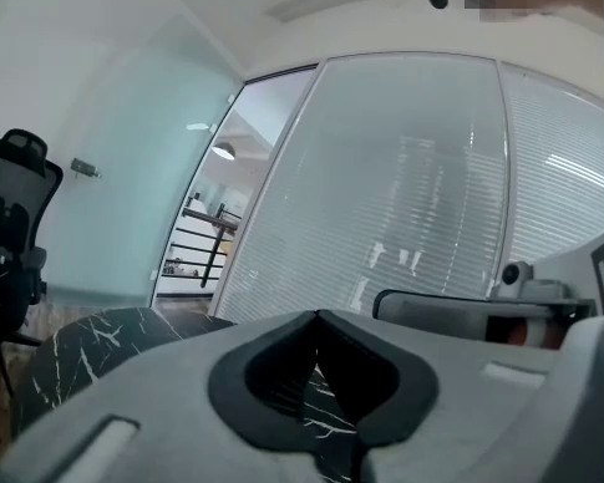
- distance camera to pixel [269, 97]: 1.62 m
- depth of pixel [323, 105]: 0.96 m
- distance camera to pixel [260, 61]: 1.37 m
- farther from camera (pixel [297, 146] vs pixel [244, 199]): Pixel [244, 199]
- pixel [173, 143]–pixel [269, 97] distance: 1.06 m
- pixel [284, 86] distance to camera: 1.40 m
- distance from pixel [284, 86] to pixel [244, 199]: 1.72 m
